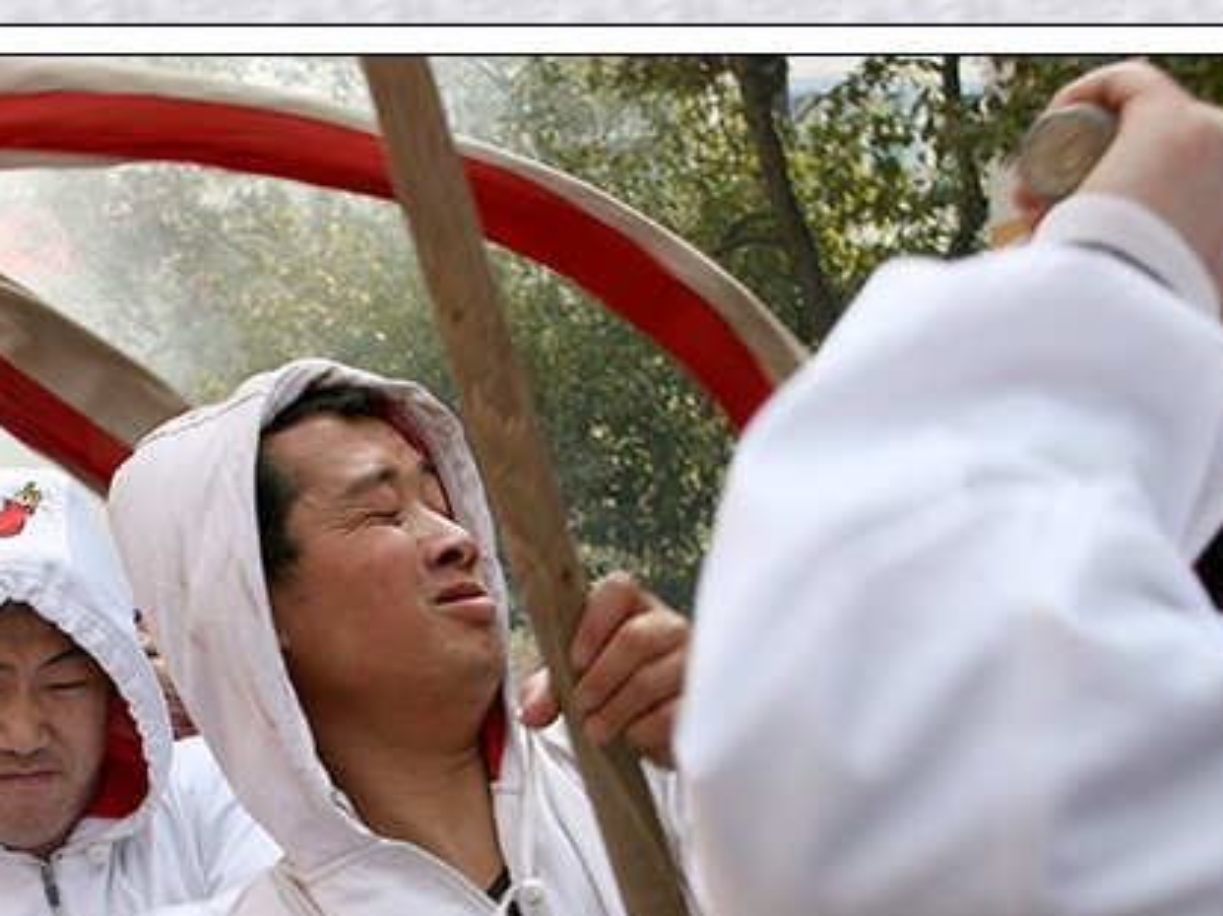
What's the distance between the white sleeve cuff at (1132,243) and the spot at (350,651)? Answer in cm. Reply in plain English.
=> As the crow flies, the white sleeve cuff at (1132,243) to the spot at (350,651) is 93.0 cm.
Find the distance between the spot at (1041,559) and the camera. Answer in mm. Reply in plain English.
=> From the viewpoint of this photo, the spot at (1041,559) is 1626 mm away.
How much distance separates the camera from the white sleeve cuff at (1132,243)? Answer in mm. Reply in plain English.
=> Measured from the camera, the white sleeve cuff at (1132,243) is 1768 mm away.
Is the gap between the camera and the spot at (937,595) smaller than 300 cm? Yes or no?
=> yes
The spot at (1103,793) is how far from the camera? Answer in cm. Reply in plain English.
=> The spot at (1103,793) has a depth from the camera of 162.9 cm.
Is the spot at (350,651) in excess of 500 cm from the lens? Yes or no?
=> no
